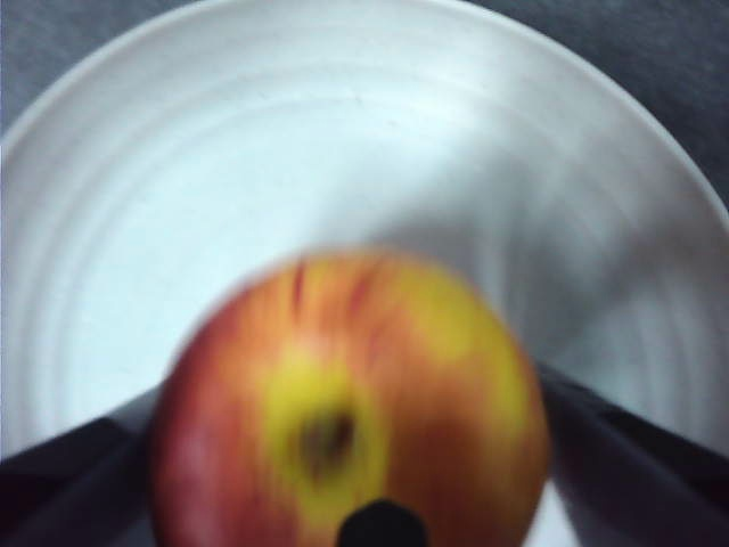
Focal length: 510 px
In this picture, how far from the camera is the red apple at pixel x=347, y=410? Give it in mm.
77 mm

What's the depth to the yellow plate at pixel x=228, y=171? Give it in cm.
13.4 cm

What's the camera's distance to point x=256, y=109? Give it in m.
0.127 m

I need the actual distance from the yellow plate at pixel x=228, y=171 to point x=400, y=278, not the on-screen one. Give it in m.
0.070 m

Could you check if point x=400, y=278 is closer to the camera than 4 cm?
no

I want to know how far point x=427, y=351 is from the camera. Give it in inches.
3.1 in

